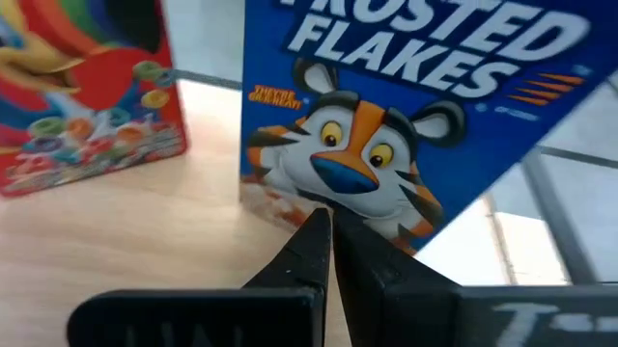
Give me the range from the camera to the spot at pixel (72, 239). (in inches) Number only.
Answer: 4.7
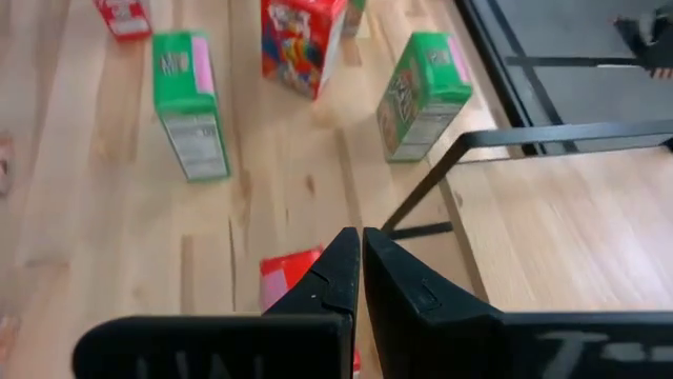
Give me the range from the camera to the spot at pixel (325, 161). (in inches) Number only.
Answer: 14.8
